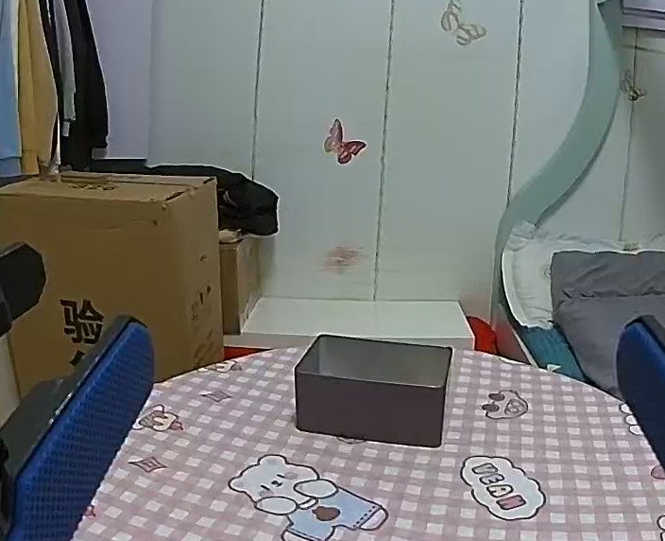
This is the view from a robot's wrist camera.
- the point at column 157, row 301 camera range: 3.7 ft
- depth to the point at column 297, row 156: 5.7 ft
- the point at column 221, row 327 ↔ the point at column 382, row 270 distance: 1.9 ft
